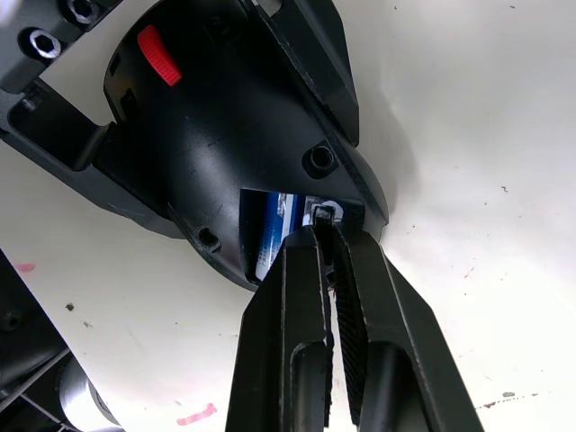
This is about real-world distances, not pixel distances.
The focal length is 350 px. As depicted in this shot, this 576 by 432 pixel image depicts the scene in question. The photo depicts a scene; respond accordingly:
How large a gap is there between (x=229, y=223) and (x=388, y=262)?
0.05 meters

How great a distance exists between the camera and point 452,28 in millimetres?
113

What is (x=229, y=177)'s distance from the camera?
104mm

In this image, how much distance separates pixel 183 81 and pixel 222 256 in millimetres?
55

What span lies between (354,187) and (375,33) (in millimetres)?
54

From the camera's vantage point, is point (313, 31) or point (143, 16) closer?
point (313, 31)

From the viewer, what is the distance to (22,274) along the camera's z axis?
15.7 cm

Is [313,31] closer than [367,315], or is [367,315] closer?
[367,315]

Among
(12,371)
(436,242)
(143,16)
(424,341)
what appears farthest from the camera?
(12,371)

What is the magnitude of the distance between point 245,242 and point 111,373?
4.25 inches

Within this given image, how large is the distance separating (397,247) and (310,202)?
4.3cm

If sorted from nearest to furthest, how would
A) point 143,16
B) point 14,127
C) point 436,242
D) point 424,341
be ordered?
point 424,341 → point 14,127 → point 143,16 → point 436,242

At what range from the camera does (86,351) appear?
0.16m

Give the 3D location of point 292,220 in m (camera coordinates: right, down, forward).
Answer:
(0.001, 0.002, 0.113)

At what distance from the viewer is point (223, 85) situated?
0.330 feet

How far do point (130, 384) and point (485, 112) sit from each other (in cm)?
18.8

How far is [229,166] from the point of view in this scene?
0.10 m

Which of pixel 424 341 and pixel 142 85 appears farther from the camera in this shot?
pixel 142 85

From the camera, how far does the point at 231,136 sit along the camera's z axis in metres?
0.10

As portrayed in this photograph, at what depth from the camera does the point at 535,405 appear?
13.8 cm

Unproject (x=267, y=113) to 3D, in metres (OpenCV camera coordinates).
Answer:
(-0.006, -0.028, 0.099)

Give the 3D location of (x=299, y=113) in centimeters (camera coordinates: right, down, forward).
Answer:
(0.3, -2.8, 9.8)

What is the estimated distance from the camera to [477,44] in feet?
0.37
